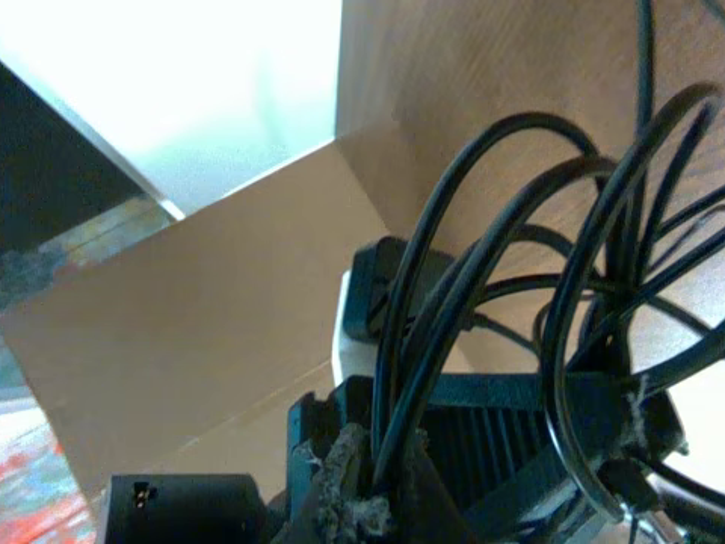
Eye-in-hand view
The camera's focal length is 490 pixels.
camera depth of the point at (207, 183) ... 98.3 centimeters
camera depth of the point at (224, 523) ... 19.6 centimeters
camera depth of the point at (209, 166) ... 92.1 centimeters
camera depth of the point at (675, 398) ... 43.0 centimeters
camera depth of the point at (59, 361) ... 98.1 centimeters
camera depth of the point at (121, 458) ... 95.8 centimeters
